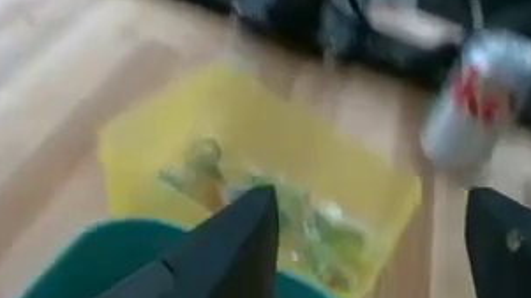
**Question:** Measure longest side of the silver can near (493, 78).
**Answer:** About 13.2 cm.

**Question:** how wide is the silver can near (493, 78), more than 11 cm? Write 1 for yes and 0 for no.
**Answer:** 0

